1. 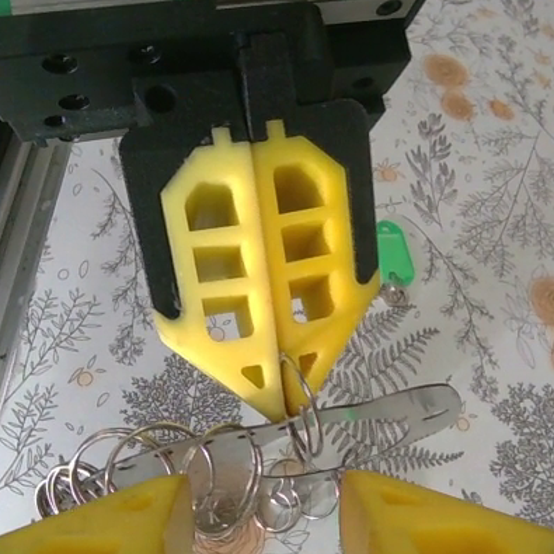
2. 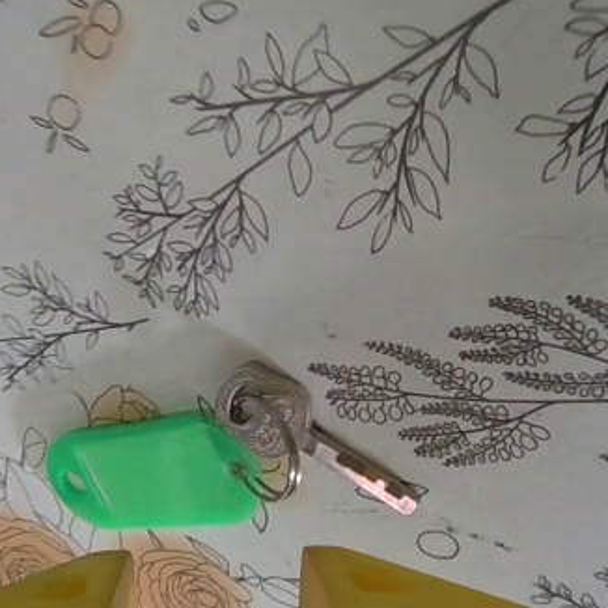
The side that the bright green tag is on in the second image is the left.
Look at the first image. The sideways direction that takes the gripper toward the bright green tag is right.
